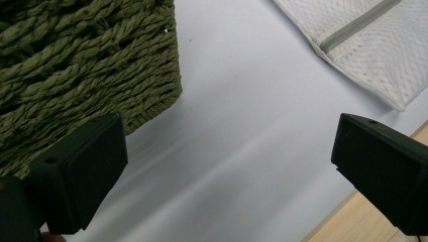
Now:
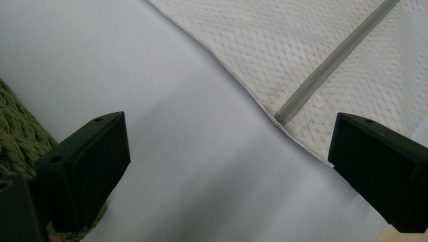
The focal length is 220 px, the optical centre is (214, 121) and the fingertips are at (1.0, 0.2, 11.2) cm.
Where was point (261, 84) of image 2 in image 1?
[310, 22]
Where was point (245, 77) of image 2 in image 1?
[297, 15]
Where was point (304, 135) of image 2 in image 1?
[343, 62]
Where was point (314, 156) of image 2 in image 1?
[350, 79]
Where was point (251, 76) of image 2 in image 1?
[302, 15]
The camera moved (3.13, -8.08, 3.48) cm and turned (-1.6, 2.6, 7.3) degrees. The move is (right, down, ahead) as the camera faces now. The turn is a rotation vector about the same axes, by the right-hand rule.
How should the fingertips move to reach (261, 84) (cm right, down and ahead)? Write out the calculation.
Match in image 1: (310, 22)
Lens distortion: small
Without the rotation = (310, 22) rotated by (1.6, -2.6, -7.3) degrees = (286, 6)
Parallax in y = 6 − 84 = -78 px
Pixels from centre = 6 − 121 = -115 px
Depth = (focal length × move down − pixels from centre × move ahead) / parallax = (220 × (-8.08) − (-115) × 3.48) / (-78) = (-1777.6 − (-400.2)) / (-78) = -1377.4 / (-78) = 17.7 cm
Right of the camera = (x − centre x) × depth / focal length = (261 − 214) × 17.7 / 220 = 3.8 cm
Down from the camera = (y − centre y) × depth / focal length = (84 − 121) × 17.7 / 220 = -3.0 cm
From the fingertips = (right, down, depth) − fingertips = (3.8, -3.0, 17.7) − (1.0, 0.2, 11.2) = (2.8, -3.2, 6.5) cm
If I closed now, would that point be between the fingertips? no
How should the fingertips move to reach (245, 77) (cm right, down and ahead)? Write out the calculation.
Match in image 1: (297, 15)
Lens distortion: small
Without the rotation = (297, 15) rotated by (1.6, -2.6, -7.3) degrees = (272, 0)
Parallax in y = 0 − 77 = -77 px
Pixels from centre = 0 − 121 = -121 px
Depth = (focal length × move down − pixels from centre × move ahead) / parallax = (220 × (-8.08) − (-121) × 3.48) / (-77) = (-1777.6 − (-421.08)) / (-77) = -1356.52 / (-77) = 17.6 cm
Right of the camera = (x − centre x) × depth / focal length = (245 − 214) × 17.6 / 220 = 2.5 cm
Down from the camera = (y − centre y) × depth / focal length = (77 − 121) × 17.6 / 220 = -3.5 cm
From the fingertips = (right, down, depth) − fingertips = (2.5, -3.5, 17.6) − (1.0, 0.2, 11.2) = (1.5, -3.7, 6.4) cm
If I closed now, would that point be between the fingertips? no
